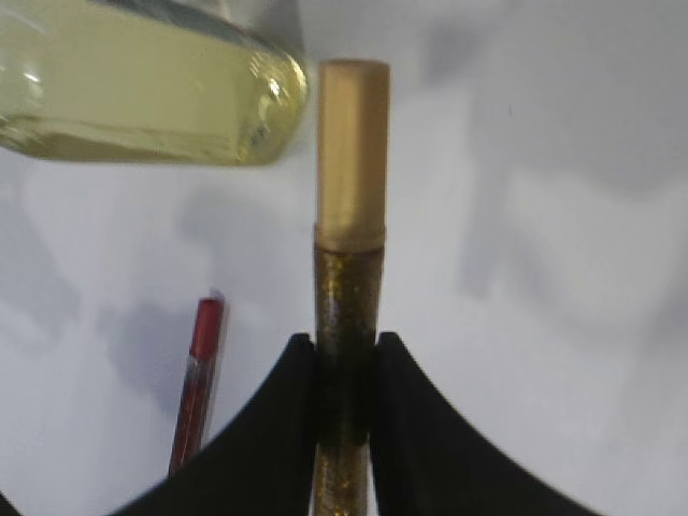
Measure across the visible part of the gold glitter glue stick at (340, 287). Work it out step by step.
True size ≈ 1.2 cm
Edge pixels: (315, 287), (380, 289)
Size in pixels = √((380 − 315)² + (289 − 287)²) = 65 px
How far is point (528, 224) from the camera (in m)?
0.224
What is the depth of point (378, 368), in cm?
10.1
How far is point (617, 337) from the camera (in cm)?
21.1
